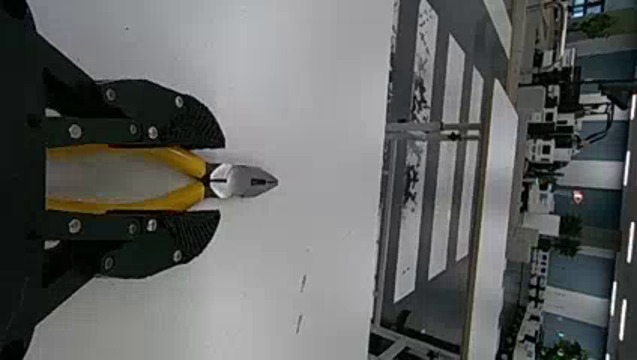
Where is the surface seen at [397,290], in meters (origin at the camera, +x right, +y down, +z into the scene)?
(0.500, 0.713, 2.068)

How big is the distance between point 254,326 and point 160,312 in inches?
2.94

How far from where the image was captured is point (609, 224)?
697.0 centimetres

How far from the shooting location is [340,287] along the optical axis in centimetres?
31.1

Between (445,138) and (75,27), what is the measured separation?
154.5 cm

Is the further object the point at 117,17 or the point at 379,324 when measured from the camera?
the point at 379,324

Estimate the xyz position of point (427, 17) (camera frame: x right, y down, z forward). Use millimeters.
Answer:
(722, -1075, 2150)

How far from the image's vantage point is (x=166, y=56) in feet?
0.548

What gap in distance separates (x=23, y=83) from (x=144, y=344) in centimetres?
14.2

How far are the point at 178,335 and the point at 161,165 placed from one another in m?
0.098

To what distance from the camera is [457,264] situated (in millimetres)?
3045

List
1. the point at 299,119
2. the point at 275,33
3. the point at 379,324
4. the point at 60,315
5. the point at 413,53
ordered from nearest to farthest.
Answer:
the point at 60,315
the point at 275,33
the point at 299,119
the point at 379,324
the point at 413,53

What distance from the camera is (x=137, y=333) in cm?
16.8

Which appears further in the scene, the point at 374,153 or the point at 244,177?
the point at 374,153

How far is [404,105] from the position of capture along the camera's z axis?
2014 millimetres

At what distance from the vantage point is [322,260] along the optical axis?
286mm

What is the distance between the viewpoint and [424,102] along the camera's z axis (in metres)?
2.204

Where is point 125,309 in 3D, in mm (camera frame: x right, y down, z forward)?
(-97, 66, 162)

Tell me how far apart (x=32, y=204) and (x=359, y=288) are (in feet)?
0.980

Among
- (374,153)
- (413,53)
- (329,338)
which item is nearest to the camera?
(329,338)

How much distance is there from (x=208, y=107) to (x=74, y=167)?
0.241 feet

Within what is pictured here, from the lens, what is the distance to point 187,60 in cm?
17.6

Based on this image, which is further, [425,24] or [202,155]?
[425,24]
